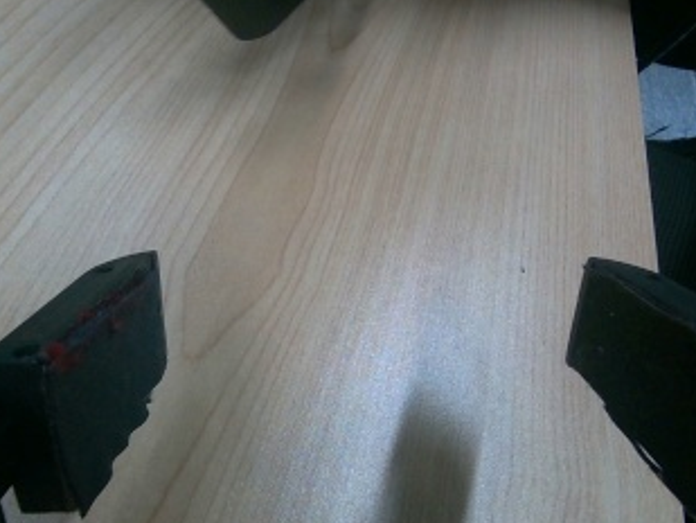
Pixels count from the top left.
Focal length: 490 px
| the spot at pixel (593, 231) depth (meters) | 0.167 |
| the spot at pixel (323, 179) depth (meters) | 0.152 |
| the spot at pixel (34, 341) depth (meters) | 0.059 |
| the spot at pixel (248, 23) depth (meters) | 0.134 |
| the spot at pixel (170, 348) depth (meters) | 0.114 |
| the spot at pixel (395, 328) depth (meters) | 0.131 |
